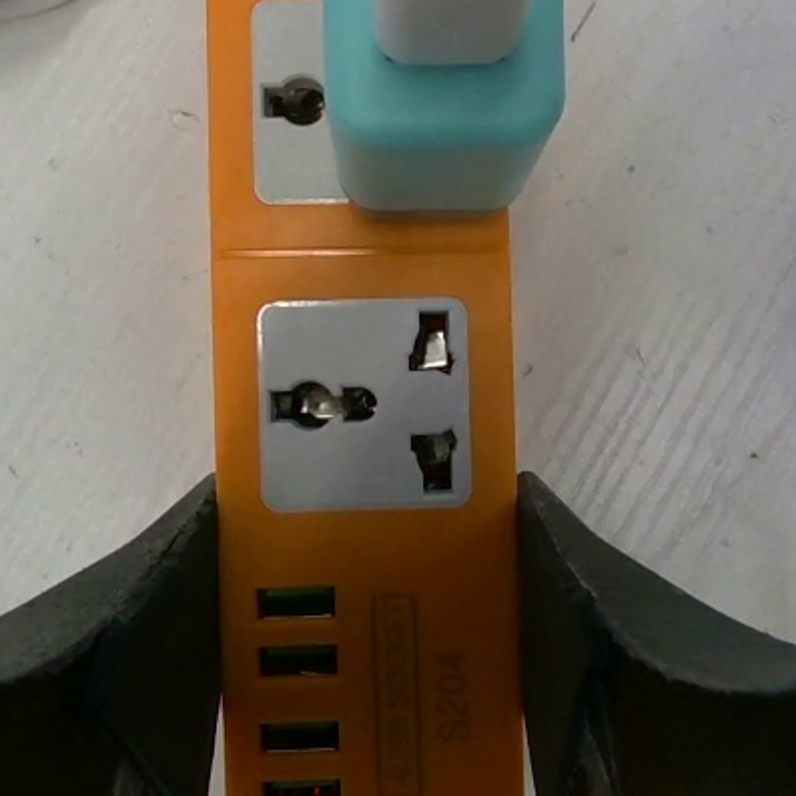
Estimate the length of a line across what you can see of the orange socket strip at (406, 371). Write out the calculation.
Physical span: about 4.6 cm
Edges: (216, 377), (513, 369)
Span in the image = sqrt((513 - 216)^2 + (377 - 369)^2) = 297 px
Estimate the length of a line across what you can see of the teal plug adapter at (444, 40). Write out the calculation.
Physical span: about 2.6 cm
Edges: (325, 40), (562, 40)
Span in the image = 562 - 325 = 237 px
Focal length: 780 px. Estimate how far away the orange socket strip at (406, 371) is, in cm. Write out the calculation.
Depth = focal length * physical span / span in the image = 780 * 4.6 / 297 = 12.1 cm
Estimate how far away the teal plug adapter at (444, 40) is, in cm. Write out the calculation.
Depth = focal length * physical span / span in the image = 780 * 2.6 / 237 = 8.6 cm
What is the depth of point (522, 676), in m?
0.120
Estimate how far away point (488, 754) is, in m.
0.123
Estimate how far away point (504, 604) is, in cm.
12.4
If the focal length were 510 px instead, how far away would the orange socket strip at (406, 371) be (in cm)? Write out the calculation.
Depth = focal length * physical span / span in the image = 510 * 4.6 / 297 = 7.9 cm
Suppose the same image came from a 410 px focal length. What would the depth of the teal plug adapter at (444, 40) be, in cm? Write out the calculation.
Depth = focal length * physical span / span in the image = 410 * 2.6 / 237 = 4.5 cm
